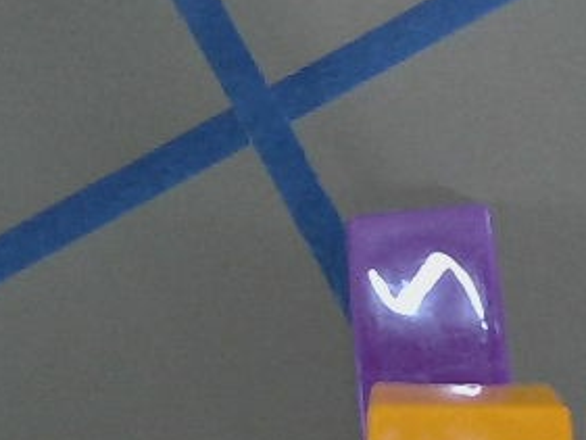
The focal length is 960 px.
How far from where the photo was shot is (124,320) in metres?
0.237

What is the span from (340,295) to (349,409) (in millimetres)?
27

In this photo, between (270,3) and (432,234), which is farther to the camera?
(270,3)

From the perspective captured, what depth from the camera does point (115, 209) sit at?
0.774 feet

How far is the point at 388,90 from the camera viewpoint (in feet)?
0.737

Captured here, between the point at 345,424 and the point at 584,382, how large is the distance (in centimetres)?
5.7

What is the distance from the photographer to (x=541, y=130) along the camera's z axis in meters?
0.220

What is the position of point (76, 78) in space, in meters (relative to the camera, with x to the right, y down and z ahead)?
(-0.052, -0.034, 0.236)

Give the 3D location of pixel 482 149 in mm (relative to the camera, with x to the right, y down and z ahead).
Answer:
(44, -17, 222)

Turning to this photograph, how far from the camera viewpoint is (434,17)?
222 mm

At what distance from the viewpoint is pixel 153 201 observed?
0.234m

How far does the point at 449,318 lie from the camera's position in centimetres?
20.0

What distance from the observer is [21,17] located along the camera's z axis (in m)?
0.237

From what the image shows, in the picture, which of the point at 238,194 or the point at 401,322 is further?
the point at 238,194

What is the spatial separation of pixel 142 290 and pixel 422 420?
0.339 feet

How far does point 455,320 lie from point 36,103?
0.113m

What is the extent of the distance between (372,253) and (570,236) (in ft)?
0.165

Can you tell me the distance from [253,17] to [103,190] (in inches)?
2.15

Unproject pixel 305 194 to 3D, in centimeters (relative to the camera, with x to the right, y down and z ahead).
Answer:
(0.3, -0.6, 22.9)

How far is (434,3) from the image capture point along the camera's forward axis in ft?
0.729
